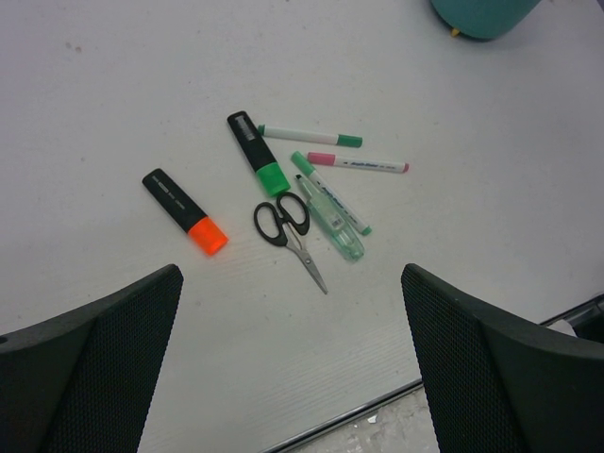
Query: Which way should the wrist shift in the image, right or left, to go from hovering above the pale green highlighter at (x=332, y=212) to hovering above the orange highlighter at (x=185, y=211)?
Result: Left
Query: Starting at the orange highlighter at (x=185, y=211) in the picture, which direction, right or left, leads horizontally to the black-handled scissors at (x=288, y=231)?
Result: Right
